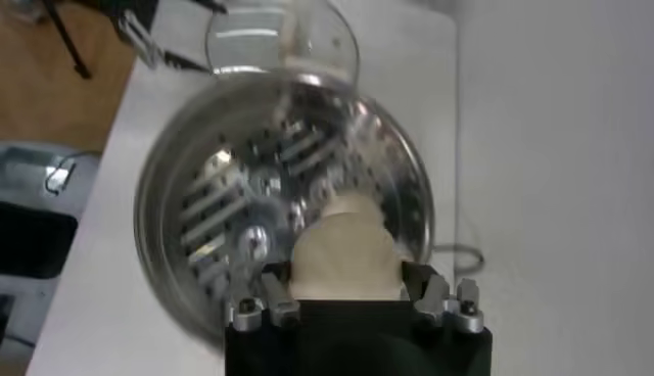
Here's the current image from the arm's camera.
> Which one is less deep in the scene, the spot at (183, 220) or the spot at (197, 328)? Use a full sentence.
From the camera's viewpoint, the closer of the spot at (183, 220) and the spot at (197, 328) is the spot at (197, 328).
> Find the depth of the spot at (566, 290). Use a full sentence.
The spot at (566, 290) lies at roughly 45.1 cm from the camera.
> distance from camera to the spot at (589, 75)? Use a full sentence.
The estimated depth of the spot at (589, 75) from the camera is 45.1 cm.
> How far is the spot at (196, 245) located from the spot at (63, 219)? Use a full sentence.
The actual distance between the spot at (196, 245) and the spot at (63, 219) is close to 82.3 cm.
